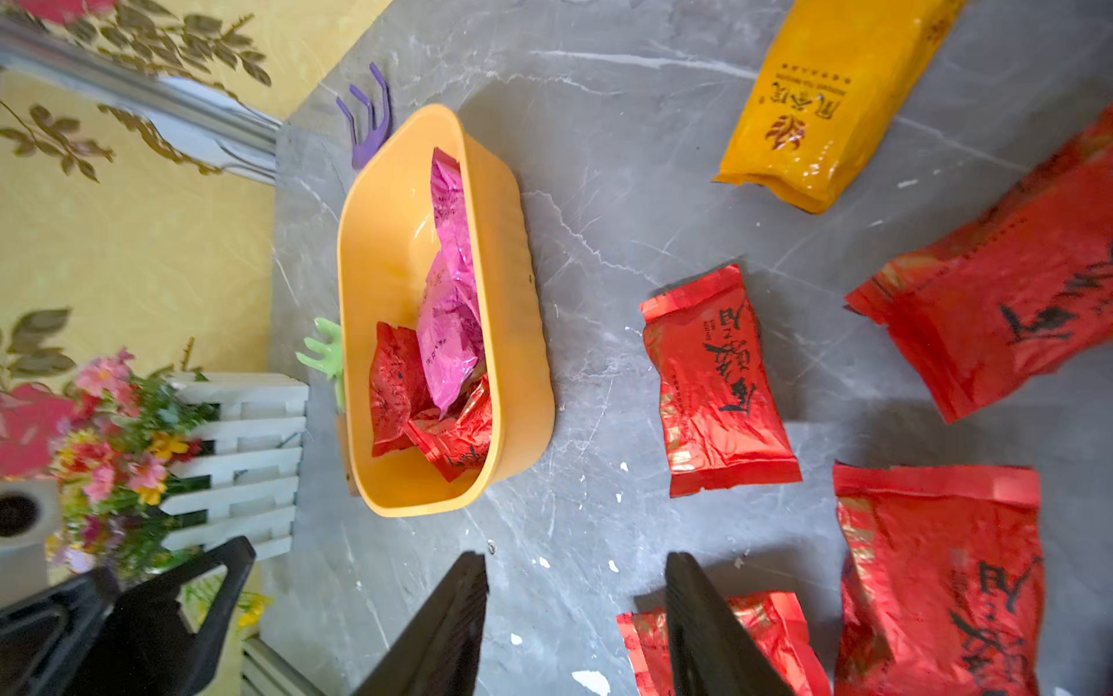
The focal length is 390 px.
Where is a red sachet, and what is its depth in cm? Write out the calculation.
Position in the image: (728, 448)
Edges: (700, 278), (735, 485)
Size in pixels = sqrt((735 - 700)**2 + (485 - 278)**2) = 210 px
Physical size ~ 9.7 cm
Distance = focal length * physical size / size in pixels = 390 * 9.7 / 210 = 18.0 cm
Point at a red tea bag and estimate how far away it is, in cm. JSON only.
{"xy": [767, 612], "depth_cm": 16.3}
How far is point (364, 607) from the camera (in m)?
0.385
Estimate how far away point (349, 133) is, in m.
0.472
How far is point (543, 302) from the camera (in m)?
0.275
